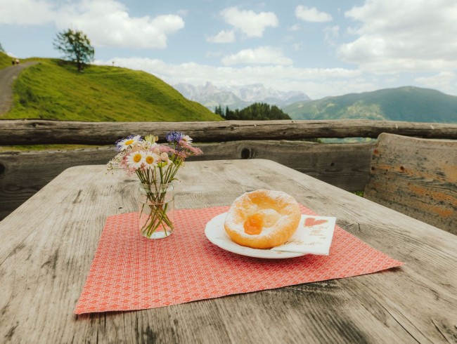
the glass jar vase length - 9 cm
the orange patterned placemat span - 45 cm
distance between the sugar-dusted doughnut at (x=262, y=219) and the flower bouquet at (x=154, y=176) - 19 cm
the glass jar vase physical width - 6 cm
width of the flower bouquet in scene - 17 cm
